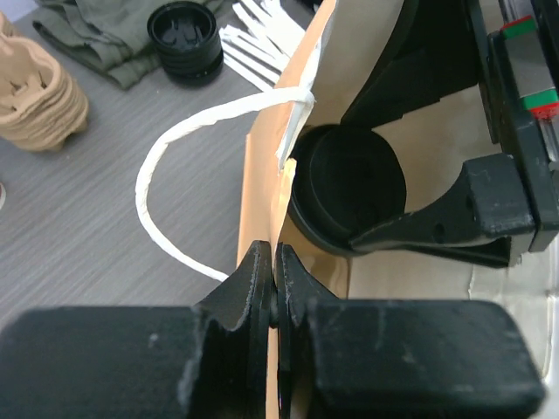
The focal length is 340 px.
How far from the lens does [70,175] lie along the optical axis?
0.458 meters

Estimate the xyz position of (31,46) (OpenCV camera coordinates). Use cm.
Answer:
(-29.0, -19.2, 39.6)

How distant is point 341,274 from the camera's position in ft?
1.120

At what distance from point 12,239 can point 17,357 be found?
0.509 m

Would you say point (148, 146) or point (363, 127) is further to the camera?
point (148, 146)

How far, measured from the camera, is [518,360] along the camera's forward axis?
32 millimetres

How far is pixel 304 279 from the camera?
0.102 m

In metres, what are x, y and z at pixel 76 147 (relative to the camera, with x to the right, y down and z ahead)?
(-0.283, -0.088, 0.471)

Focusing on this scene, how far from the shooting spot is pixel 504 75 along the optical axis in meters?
0.095

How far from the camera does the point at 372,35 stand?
0.195 meters

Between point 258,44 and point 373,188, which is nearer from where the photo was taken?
point 373,188

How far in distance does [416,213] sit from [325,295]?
0.074 meters

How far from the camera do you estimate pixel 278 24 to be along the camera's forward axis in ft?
1.718

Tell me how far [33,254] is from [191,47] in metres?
0.332

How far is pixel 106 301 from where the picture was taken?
408mm

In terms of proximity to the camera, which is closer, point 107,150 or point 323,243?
point 323,243

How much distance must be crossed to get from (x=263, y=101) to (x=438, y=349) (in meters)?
0.099

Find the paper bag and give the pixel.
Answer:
(357, 43)
